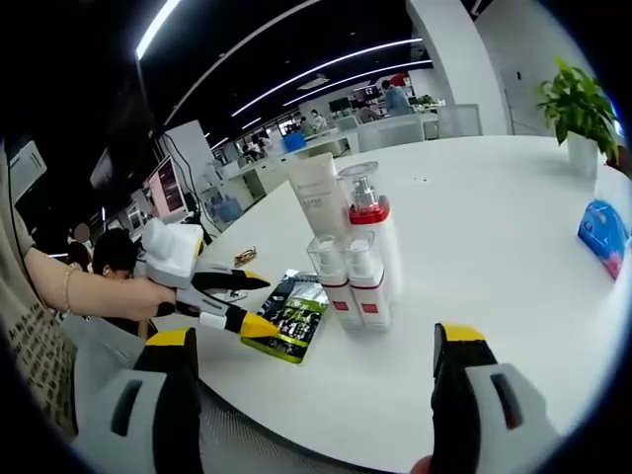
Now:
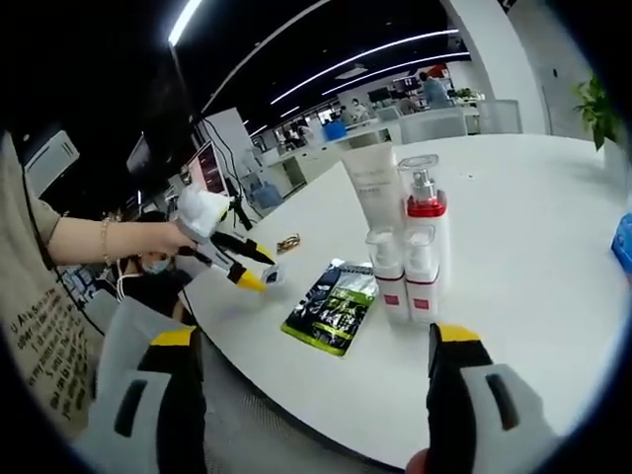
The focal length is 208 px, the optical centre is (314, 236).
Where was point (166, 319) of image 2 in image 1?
[133, 337]
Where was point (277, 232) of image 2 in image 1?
[235, 246]
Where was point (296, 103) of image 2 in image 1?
[257, 114]
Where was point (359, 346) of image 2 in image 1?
[316, 352]
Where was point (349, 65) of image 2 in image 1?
[311, 76]
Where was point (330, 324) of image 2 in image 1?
[286, 333]
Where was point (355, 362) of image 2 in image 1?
[314, 369]
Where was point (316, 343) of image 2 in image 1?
[274, 352]
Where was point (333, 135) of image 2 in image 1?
[292, 146]
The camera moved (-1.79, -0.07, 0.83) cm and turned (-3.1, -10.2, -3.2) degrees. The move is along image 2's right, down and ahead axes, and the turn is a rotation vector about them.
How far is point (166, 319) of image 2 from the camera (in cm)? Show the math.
In image 1: (133, 337)
Lens distortion: too large to triangulate
Depth ≈ 29.3 cm
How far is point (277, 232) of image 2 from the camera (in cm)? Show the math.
In image 1: (235, 246)
Lens distortion: small
Without the rotation = (235, 246) rotated by (3.1, 10.2, 3.2) degrees = (275, 231)
Disparity in x = 275 − 277 = -2 px, too small to triangulate
Depth ≈ 61.5 cm
